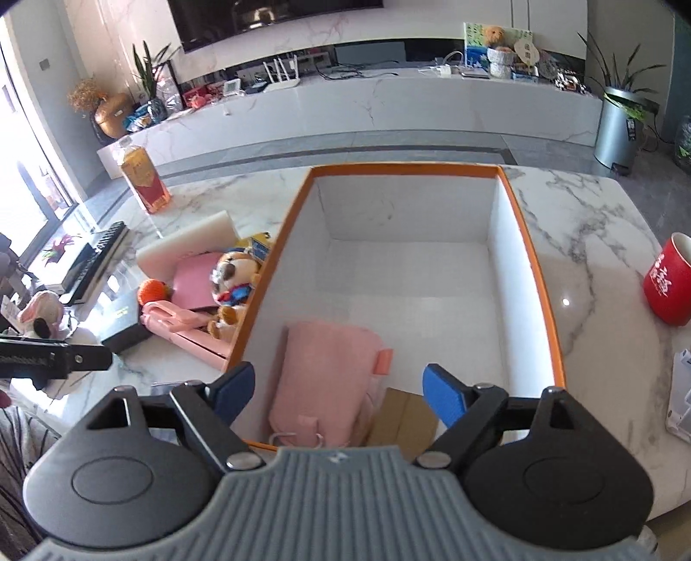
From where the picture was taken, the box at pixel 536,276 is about 8.3 inches away.
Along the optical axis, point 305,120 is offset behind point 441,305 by 50.4 inches.
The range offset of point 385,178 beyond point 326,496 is 11.6 inches.
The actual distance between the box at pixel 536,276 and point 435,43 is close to 72.8 inches.
